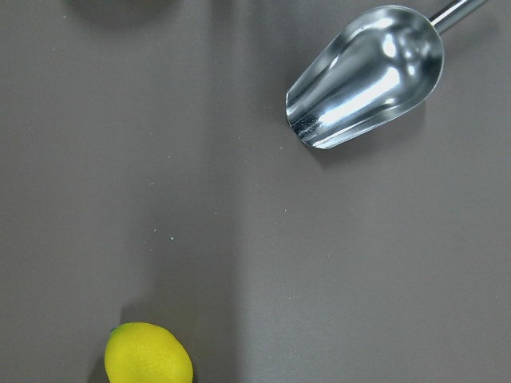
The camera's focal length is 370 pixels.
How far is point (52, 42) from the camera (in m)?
0.391
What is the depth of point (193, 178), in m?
0.376
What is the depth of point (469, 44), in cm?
36.4
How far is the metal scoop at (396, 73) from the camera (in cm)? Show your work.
Real span ≈ 9.8 cm
Edges: (349, 24), (422, 101)
Span in the image = sqrt((422 - 349)^2 + (101 - 24)^2) = 106 px
Depth = focal length * real span / span in the image = 370 * 9.8 / 106 = 34.2 cm
